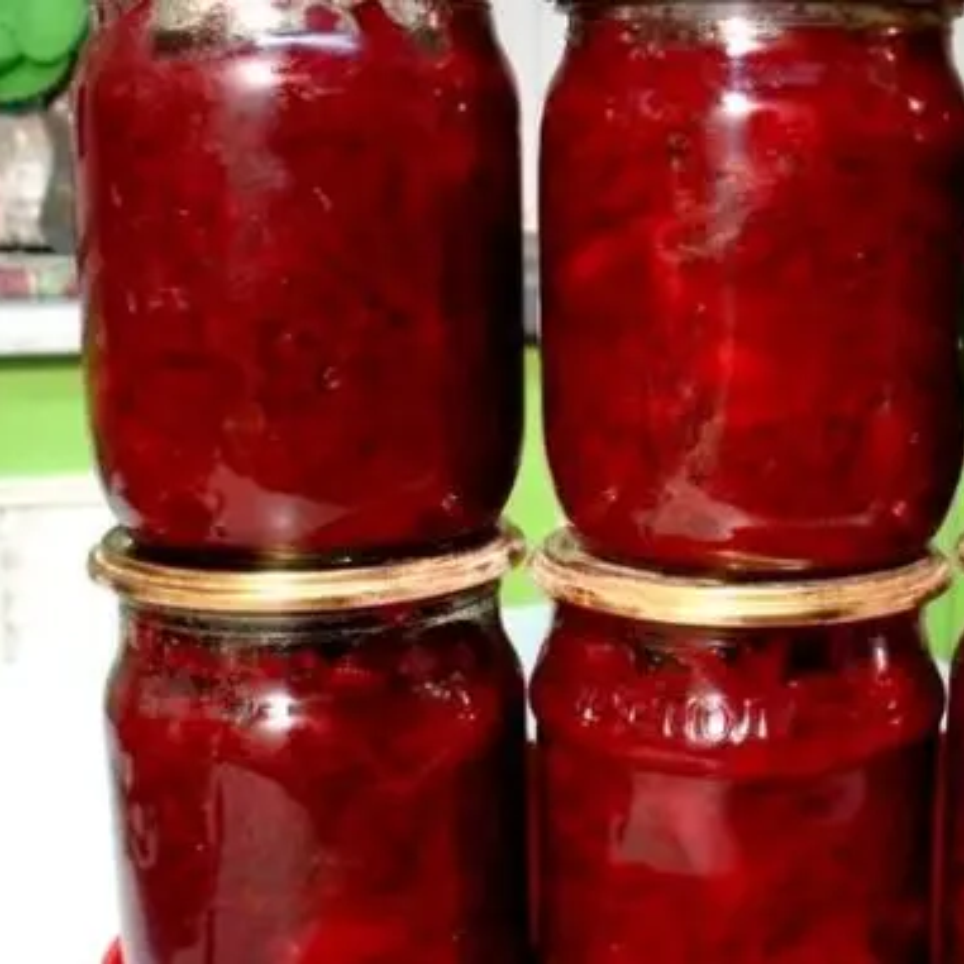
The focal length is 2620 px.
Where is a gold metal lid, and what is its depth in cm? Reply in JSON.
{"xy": [297, 585], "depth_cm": 53.1}
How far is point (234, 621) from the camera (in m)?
0.54
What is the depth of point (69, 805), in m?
0.69
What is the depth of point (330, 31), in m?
0.52
